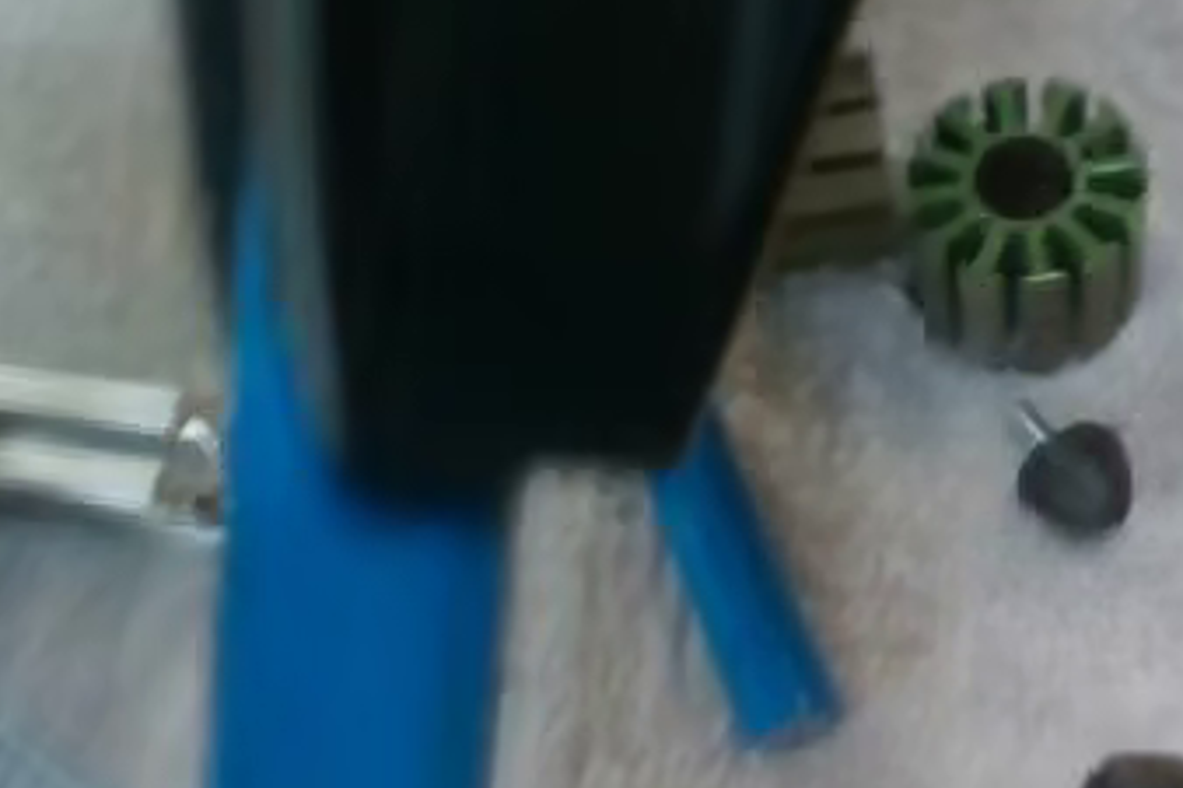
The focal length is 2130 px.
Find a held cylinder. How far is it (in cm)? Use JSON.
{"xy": [344, 737], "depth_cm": 12.4}
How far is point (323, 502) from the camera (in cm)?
11.9
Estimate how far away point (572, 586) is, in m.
0.399
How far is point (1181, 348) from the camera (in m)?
0.387
